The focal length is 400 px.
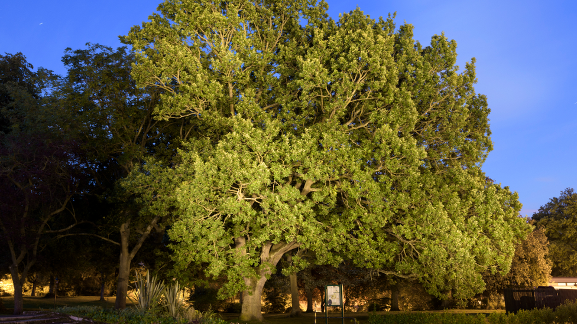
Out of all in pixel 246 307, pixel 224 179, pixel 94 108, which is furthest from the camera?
pixel 94 108

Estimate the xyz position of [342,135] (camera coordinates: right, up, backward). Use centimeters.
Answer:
(255, 127, -1903)

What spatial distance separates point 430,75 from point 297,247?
43.9 feet

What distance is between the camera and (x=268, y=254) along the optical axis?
73.8 ft

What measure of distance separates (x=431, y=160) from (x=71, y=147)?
21494 mm

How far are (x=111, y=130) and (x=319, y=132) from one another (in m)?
15.6

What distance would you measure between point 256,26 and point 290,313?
21.9 metres

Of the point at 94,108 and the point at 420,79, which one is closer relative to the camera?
the point at 420,79

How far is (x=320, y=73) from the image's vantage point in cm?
1952

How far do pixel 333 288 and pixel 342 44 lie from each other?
1216cm

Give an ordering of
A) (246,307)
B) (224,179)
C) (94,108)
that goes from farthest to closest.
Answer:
(94,108) > (246,307) > (224,179)

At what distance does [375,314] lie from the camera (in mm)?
19734

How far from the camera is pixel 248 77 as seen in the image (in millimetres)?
22141

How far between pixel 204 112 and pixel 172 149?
317 inches

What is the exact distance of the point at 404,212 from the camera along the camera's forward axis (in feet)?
67.8

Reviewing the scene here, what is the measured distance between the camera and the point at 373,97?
67.9ft

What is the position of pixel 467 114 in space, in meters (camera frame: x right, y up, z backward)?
(10.08, 2.69, -22.39)

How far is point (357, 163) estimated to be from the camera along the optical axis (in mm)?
18844

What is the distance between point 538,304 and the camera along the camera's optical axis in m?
23.7

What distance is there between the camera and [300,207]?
60.6 feet

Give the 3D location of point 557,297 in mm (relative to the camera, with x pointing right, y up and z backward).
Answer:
(15685, -7903, -23266)
